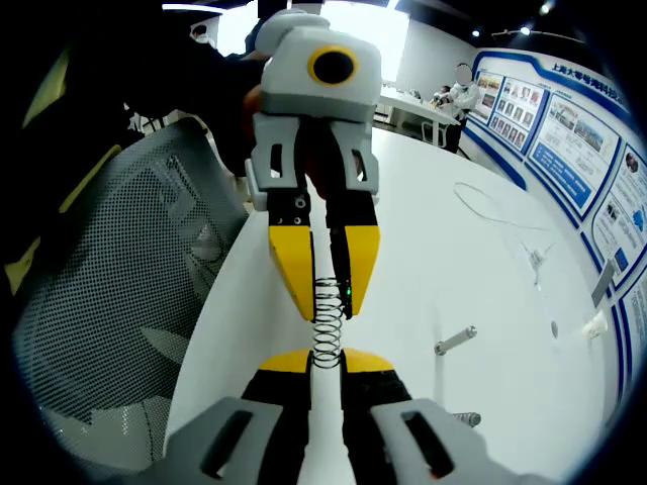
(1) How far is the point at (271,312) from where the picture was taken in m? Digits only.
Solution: 0.203
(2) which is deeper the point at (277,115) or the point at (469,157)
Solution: point at (469,157)
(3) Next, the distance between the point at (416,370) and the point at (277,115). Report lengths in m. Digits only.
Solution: 0.252
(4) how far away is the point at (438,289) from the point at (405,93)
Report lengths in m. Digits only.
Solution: 3.289
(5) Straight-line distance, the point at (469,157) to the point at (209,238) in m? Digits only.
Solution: 4.020
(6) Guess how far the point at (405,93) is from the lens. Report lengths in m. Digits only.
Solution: 2.336
